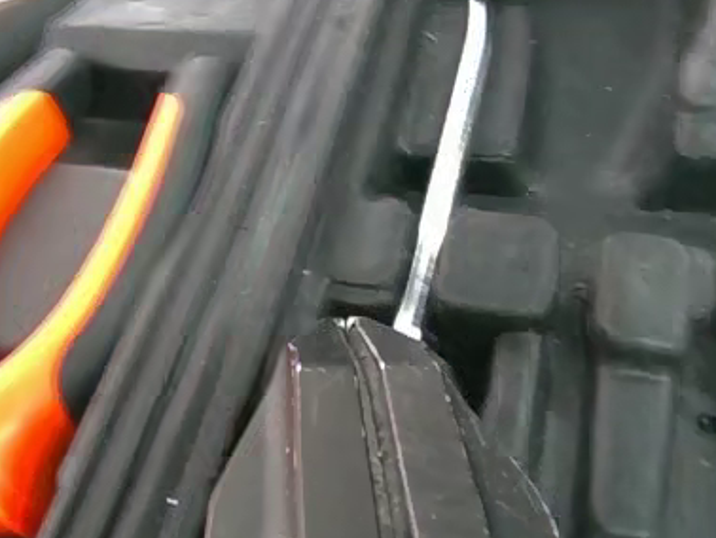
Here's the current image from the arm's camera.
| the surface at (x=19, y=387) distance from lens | 9.4cm |
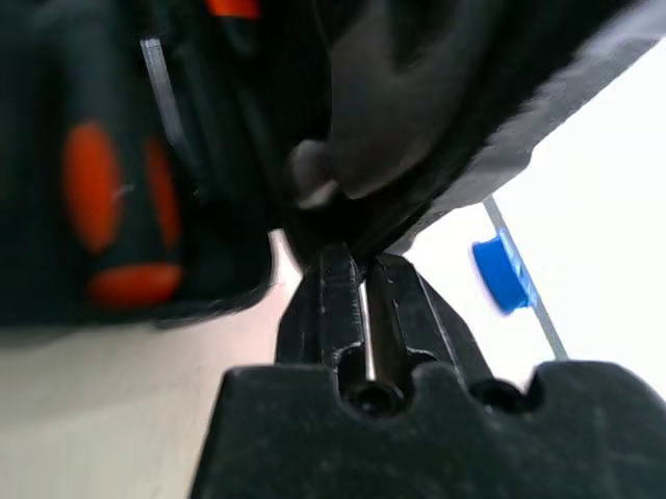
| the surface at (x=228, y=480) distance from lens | 4.6cm |
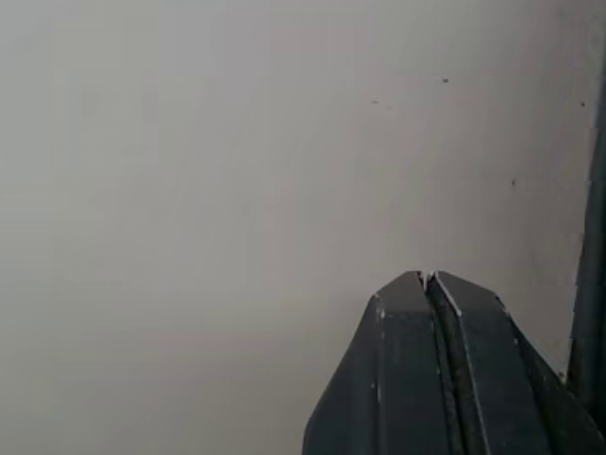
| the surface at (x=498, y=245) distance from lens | 11.6cm |
